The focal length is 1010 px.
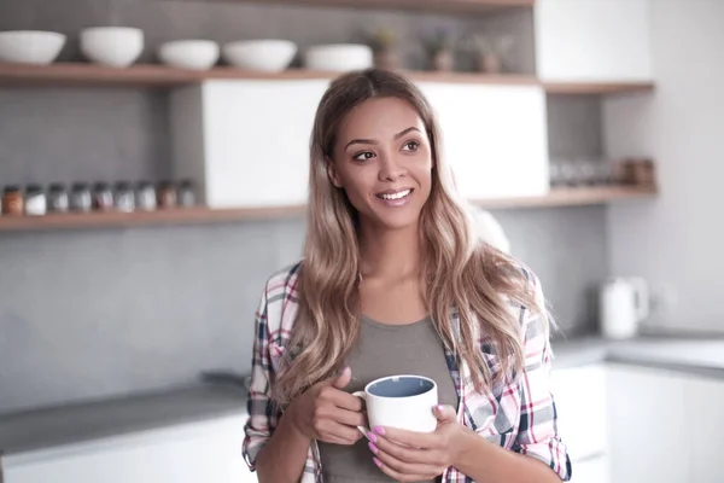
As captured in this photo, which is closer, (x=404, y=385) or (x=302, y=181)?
(x=404, y=385)

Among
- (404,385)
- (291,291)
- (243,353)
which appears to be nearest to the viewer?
(404,385)

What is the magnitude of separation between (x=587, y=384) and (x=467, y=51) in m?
1.31

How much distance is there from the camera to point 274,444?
1.63 metres

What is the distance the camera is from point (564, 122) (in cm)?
406

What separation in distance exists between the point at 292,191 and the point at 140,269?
54 centimetres

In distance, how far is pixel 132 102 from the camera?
3.13 m

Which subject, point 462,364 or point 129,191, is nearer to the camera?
point 462,364

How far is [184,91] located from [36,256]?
665mm

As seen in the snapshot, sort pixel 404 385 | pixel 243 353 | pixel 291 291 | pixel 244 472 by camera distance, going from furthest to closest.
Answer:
1. pixel 243 353
2. pixel 244 472
3. pixel 291 291
4. pixel 404 385

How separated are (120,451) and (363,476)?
1.18 m

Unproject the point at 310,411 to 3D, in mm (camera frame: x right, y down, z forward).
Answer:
(-77, 255, 1516)

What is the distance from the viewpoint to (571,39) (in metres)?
3.68

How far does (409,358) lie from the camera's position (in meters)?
1.61

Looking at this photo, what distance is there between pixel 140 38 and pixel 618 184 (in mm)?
2034

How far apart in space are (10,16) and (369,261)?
1.72 meters

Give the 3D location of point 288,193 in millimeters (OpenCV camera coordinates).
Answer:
(-225, -147, 3102)

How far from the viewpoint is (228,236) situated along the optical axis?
332 cm

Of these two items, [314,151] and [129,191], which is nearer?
[314,151]

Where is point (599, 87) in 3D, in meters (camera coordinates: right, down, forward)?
(0.90, -0.58, 3.81)

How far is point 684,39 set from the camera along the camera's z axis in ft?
12.4

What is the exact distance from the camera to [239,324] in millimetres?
3346

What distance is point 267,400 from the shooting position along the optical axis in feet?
5.63
